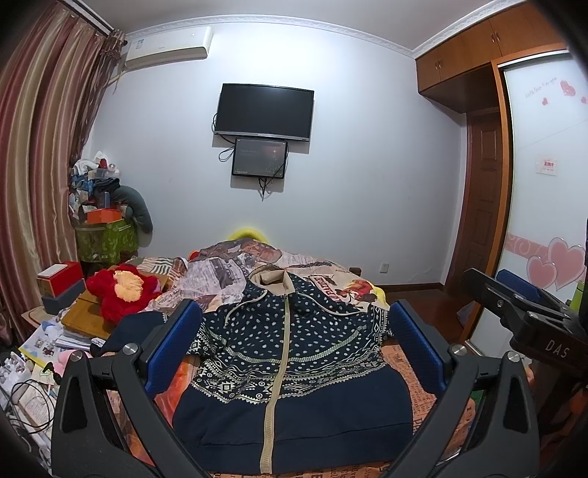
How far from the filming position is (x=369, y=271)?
6.683ft

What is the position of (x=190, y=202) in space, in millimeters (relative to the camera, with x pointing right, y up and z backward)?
(-836, 273, -1670)

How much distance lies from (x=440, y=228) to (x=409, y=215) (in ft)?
1.533

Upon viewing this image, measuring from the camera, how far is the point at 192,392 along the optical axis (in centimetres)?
34.3

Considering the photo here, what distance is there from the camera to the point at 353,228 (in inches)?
75.14

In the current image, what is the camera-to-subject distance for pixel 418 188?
189.5 cm

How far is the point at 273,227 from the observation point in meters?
1.817

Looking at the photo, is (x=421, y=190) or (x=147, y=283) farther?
(x=421, y=190)

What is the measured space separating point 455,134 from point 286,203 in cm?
200.2

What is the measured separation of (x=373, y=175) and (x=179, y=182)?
1613mm

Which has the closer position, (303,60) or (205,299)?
(205,299)

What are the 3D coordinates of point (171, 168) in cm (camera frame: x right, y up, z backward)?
(-100.3, 54.9, -157.7)

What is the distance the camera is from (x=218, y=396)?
0.332 metres

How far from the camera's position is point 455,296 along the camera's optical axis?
6.161 ft

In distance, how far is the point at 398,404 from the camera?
263 mm

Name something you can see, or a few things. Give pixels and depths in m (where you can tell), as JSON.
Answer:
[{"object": "dark blue hooded jacket", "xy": [294, 368], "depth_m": 0.415}, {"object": "wardrobe", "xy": [544, 191]}, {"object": "TV", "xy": [265, 110], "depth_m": 1.517}, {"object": "bed", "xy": [331, 279], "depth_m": 0.886}, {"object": "red plush toy", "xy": [118, 291], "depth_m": 0.557}]

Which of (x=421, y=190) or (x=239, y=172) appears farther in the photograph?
(x=421, y=190)

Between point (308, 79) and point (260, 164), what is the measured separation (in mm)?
848
